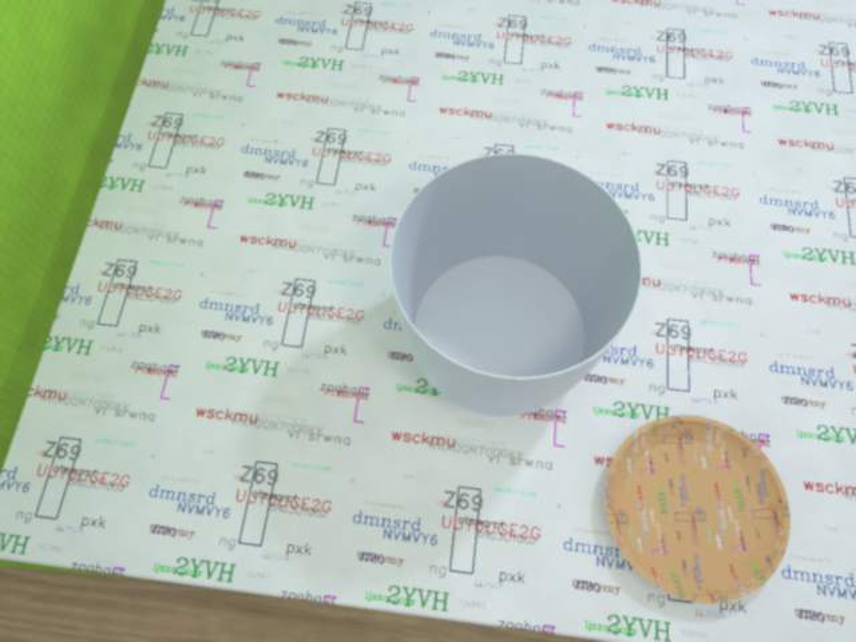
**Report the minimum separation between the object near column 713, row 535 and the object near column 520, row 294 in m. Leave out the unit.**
0.066

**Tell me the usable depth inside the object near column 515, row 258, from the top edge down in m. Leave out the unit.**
0.156

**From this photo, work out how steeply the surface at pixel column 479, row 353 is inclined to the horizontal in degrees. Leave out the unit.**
0

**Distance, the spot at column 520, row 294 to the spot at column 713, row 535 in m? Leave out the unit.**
0.276

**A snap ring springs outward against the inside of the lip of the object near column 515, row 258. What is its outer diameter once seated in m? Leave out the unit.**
0.190

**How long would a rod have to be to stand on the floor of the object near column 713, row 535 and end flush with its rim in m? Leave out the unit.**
0.013

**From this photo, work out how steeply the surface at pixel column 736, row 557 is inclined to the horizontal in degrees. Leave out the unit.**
1

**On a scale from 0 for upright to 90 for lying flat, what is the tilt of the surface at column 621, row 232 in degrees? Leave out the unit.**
1

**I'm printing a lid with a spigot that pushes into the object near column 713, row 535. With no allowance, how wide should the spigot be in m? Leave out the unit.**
0.148

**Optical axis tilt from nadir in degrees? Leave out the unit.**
22

